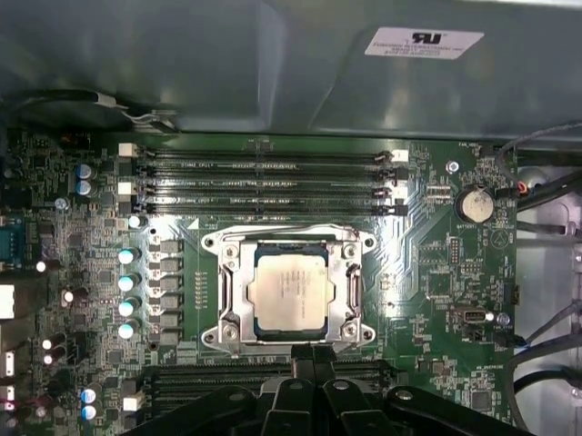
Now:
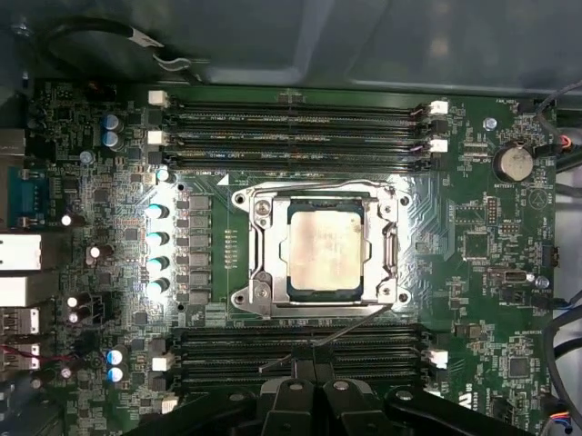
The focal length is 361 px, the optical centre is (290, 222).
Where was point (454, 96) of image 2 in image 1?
[417, 140]
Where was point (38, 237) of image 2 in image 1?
[11, 287]
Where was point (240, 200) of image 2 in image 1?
[210, 243]
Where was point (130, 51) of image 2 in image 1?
[98, 110]
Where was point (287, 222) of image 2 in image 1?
[254, 265]
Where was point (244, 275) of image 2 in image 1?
[213, 315]
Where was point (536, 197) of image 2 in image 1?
[498, 237]
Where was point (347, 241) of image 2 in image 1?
[312, 282]
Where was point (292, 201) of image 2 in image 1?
[259, 244]
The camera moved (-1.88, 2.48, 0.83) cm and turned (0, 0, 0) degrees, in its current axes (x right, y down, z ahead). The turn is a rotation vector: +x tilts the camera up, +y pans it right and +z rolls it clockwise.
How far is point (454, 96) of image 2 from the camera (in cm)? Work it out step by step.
Same point in image 1: (417, 140)
Lens distortion: small
Without the rotation = (417, 140) rotated by (0, 0, 0) degrees = (417, 140)
Disparity in y = 140 - 96 = 44 px
Pixels from centre = 140 - 222 = -82 px
Depth = (focal length × move down - pixels from centre × move ahead) / disparity = (361 × 2.48 - (-82) × 0.83) / 44 = (895.28 - (-68.06)) / 44 = 963.34 / 44 = 21.9 cm
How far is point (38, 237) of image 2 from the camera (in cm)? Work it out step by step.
Same point in image 1: (11, 287)
Lens distortion: small
Without the rotation = (11, 287) rotated by (0, 0, 0) degrees = (11, 287)
Disparity in y = 287 - 237 = 50 px
Pixels from centre = 287 - 222 = 65 px
Depth = (focal length × move down - pixels from centre × move ahead) / disparity = (361 × 2.48 - 65 × 0.83) / 50 = (895.28 - 53.95) / 50 = 841.33 / 50 = 16.8 cm
